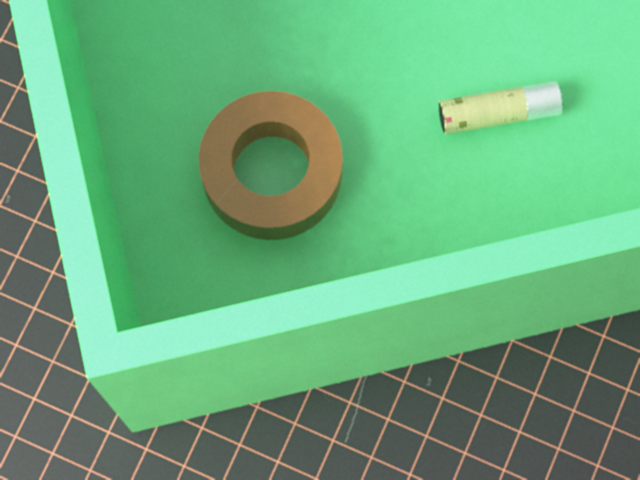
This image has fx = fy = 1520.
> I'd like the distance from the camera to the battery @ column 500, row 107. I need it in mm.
approx. 629 mm
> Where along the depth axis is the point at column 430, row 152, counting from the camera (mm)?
approx. 639 mm
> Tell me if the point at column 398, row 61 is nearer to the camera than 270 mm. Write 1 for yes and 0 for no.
0
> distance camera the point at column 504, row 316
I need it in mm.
approx. 567 mm
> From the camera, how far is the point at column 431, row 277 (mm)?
approx. 504 mm
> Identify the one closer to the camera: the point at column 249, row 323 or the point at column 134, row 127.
the point at column 249, row 323
